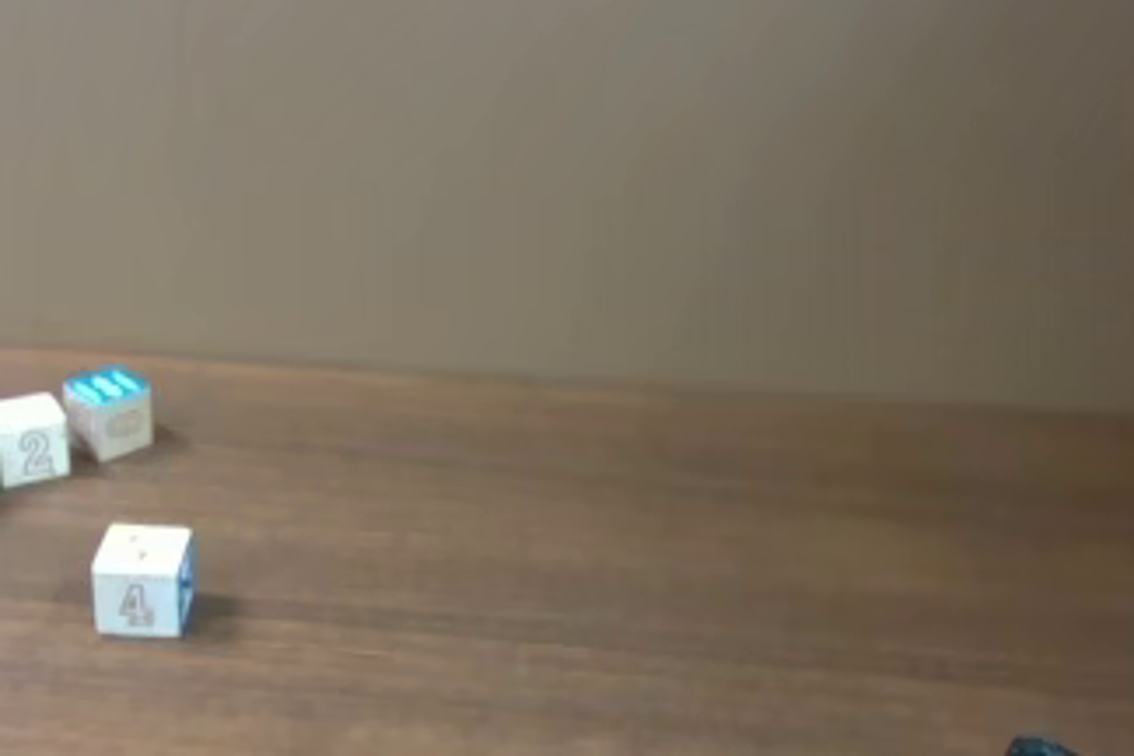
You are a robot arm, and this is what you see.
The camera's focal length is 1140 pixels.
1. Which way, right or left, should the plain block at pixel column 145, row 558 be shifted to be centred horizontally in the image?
right
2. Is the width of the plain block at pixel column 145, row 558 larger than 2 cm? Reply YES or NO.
YES
